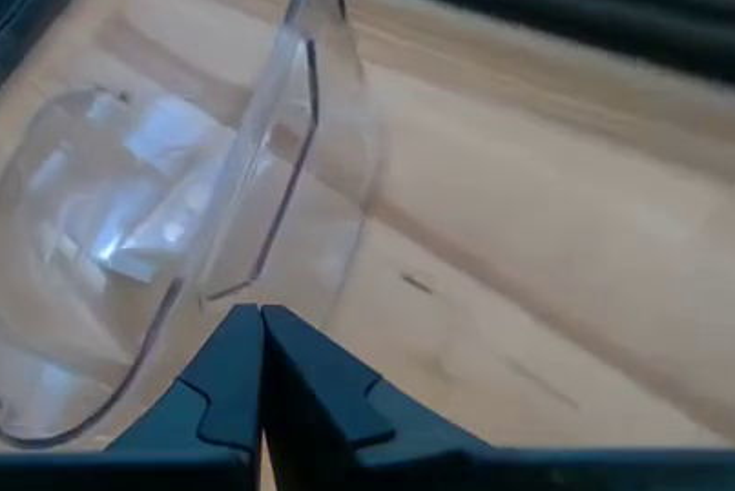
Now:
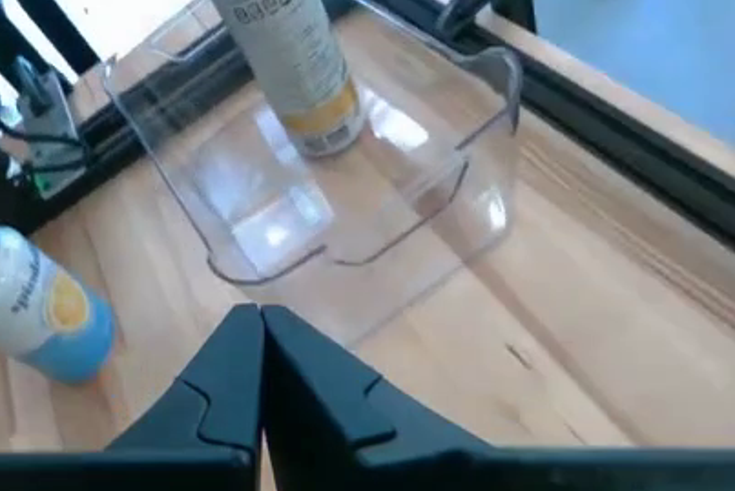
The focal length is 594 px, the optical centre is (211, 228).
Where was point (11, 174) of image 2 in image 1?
out of view
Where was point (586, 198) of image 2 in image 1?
[441, 54]
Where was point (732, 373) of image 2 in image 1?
[687, 217]
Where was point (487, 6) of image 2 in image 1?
out of view
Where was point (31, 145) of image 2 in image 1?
out of view
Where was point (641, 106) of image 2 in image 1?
out of view
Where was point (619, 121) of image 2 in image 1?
out of view
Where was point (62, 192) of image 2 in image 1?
out of view
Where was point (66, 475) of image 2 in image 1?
on the gripper
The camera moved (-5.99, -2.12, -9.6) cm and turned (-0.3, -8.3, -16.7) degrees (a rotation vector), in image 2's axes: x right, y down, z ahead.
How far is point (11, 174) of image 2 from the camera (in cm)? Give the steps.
Match in image 1: out of view, so can't triangulate
Estimated depth ≈ 52.1 cm
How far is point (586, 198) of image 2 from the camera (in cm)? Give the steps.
Match in image 1: (441, 54)
Lens distortion: small
Without the rotation = (441, 54) rotated by (0.3, 8.3, 16.7) degrees = (591, 129)
Shift in y = 129 - 198 = -69 px
Pixels from centre = 129 - 228 = -99 px
Depth = (focal length · move down - pixels from centre · move ahead) / shift = (594 · (-2.12) - (-99) · (-9.6)) / (-69) = (-1259.28 - 950.4) / (-69) = -2209.68 / (-69) = 32.0 cm
